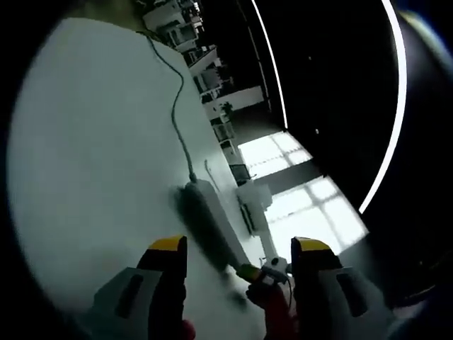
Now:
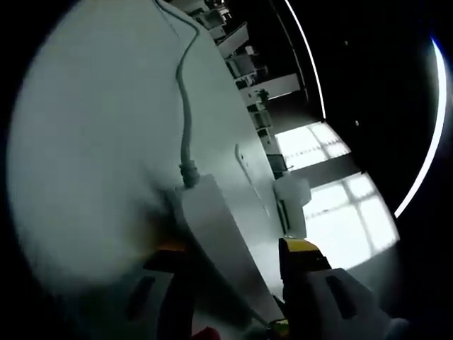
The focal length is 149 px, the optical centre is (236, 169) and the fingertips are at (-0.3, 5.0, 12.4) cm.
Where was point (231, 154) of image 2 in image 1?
[202, 167]
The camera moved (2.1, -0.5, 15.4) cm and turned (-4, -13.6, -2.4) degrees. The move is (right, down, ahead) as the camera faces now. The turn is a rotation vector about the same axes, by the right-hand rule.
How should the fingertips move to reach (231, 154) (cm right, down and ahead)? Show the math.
Same point in image 1: (202, 167)
Lens distortion: small
Without the rotation = (202, 167) rotated by (4, 13.6, 2.4) degrees = (238, 156)
Parallax in x = 238 - 231 = 7 px, too small to triangulate
Estimated depth ≈ 30.4 cm
Right of the camera = (x - centre x) × depth / focal length = (231 - 236) × 30.4 / 149 = -1.0 cm
Down from the camera = (y - centre y) × depth / focal length = (154 - 169) × 30.4 / 149 = -3.1 cm
Offset = (right, down, depth) - fingertips = (-1.0, -3.1, 30.4) - (-0.3, 5.0, 12.4) = (-0.7, -8.1, 18.0) cm
Between the fingers? no
